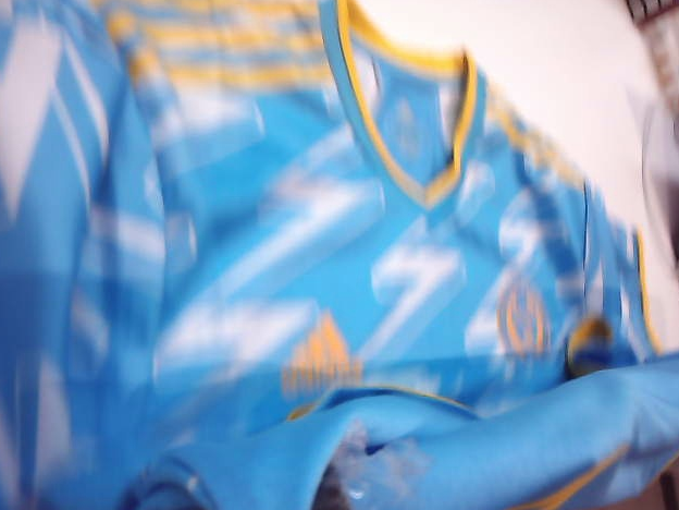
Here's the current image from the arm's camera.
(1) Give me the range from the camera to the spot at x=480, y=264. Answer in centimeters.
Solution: 37.4
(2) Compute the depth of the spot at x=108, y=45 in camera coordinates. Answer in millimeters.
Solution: 227
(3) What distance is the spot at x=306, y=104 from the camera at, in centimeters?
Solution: 29.0
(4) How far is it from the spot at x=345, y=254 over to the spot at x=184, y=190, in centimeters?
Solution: 10.0
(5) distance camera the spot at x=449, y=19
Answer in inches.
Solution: 16.5
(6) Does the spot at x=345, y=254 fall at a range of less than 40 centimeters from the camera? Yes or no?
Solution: yes
